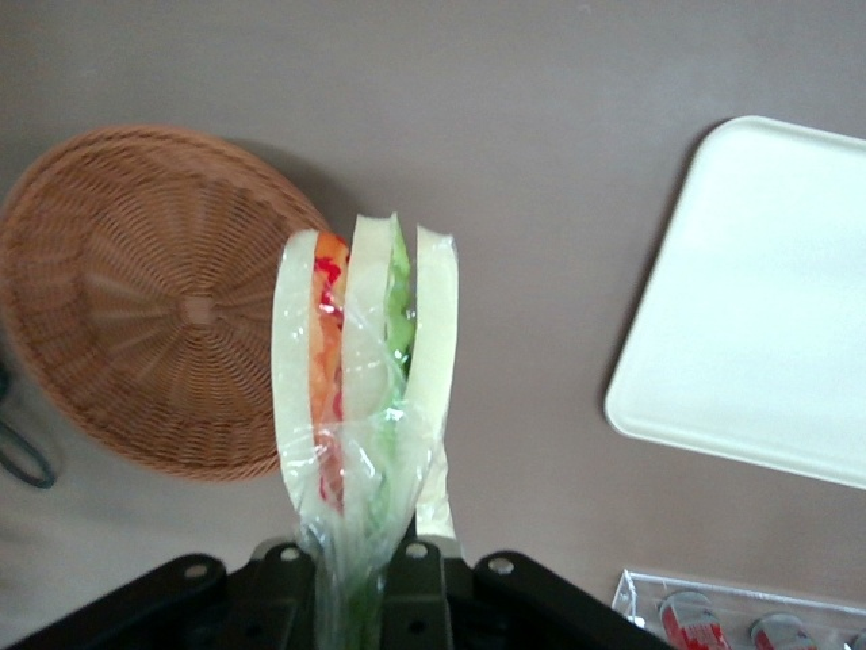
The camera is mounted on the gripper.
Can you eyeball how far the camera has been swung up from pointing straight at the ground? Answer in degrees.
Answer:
21
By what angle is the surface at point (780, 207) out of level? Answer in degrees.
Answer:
1
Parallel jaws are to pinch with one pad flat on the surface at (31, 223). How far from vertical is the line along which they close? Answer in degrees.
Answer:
59
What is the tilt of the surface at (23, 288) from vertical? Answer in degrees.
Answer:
31
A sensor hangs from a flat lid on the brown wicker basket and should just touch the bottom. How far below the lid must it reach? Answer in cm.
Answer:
4
